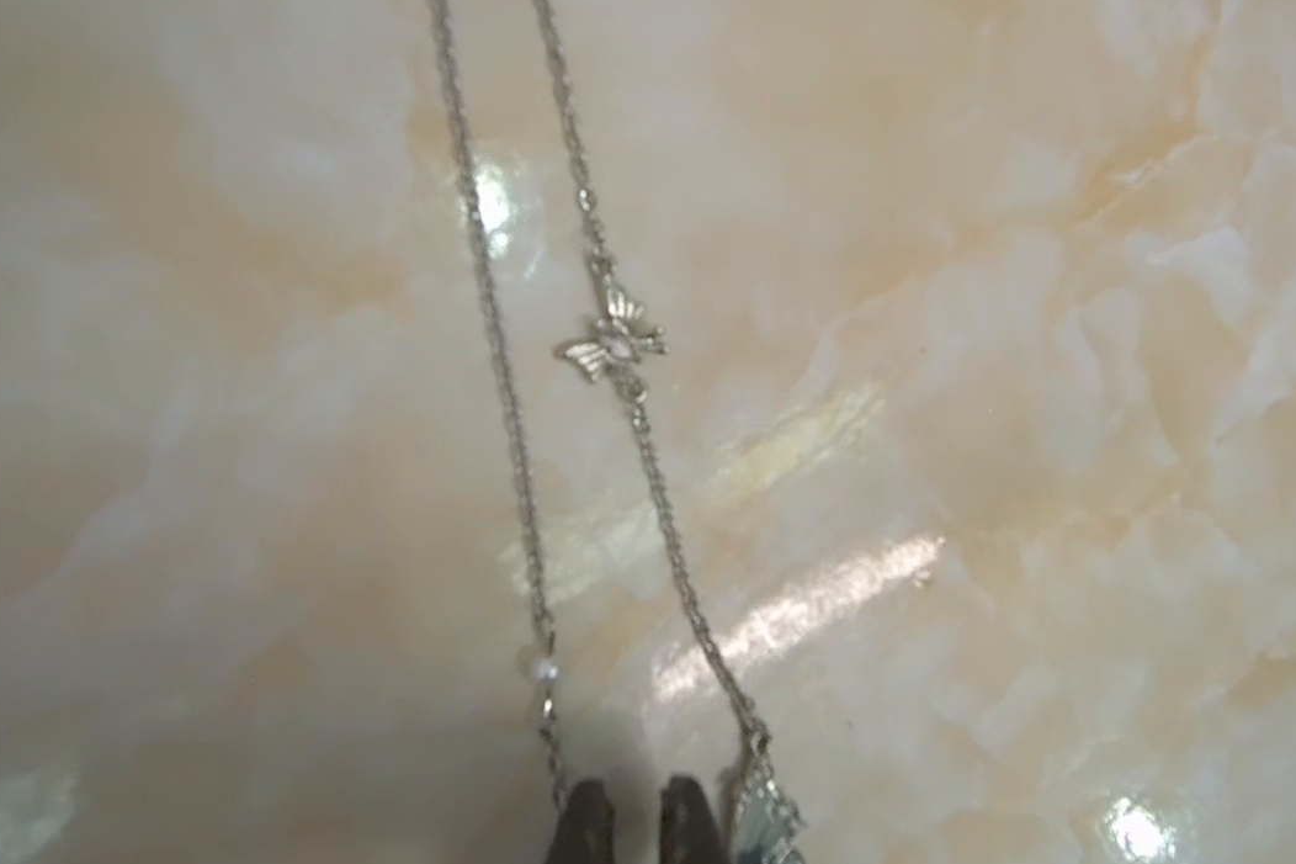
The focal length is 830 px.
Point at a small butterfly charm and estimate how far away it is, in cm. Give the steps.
Pixel: (622, 340)
Edge pixels: (584, 378), (642, 308)
Size in pixels = √((642 − 584)² + (378 − 308)²) = 91 px
Actual size ≈ 1.1 cm
Depth = focal length × actual size ÷ size in pixels = 830 × 1.1 ÷ 91 = 10.0 cm
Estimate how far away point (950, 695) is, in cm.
11.6
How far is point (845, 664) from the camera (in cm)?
11.1
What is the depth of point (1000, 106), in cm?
12.2
